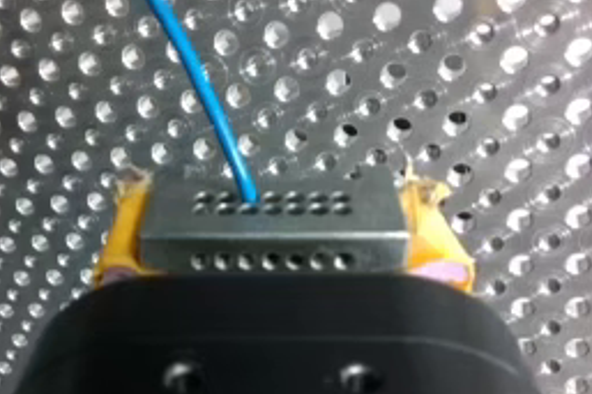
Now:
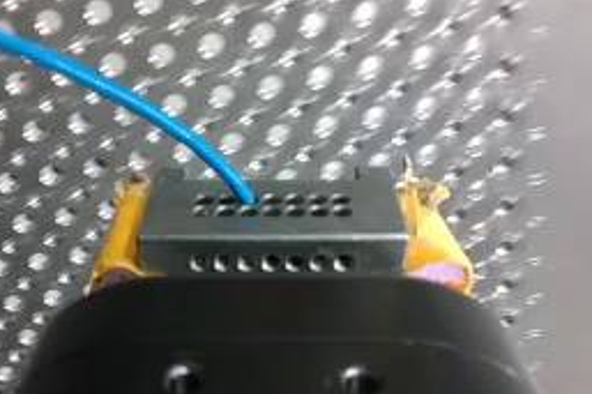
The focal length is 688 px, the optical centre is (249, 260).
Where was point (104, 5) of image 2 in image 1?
out of view
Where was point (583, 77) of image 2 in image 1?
out of view
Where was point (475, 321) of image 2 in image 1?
on the gripper
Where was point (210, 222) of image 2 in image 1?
moved
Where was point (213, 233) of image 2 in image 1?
moved
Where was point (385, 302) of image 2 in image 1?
on the gripper
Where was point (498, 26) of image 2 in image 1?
out of view
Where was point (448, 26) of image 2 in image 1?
out of view
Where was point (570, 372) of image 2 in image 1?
out of view
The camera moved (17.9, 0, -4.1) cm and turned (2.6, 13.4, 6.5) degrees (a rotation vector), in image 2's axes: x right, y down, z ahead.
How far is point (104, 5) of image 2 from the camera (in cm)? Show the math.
Match in image 1: out of view, so can't triangulate
Depth ≈ 26.5 cm
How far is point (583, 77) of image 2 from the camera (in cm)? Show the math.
Match in image 1: out of view, so can't triangulate
Depth ≈ 27.1 cm
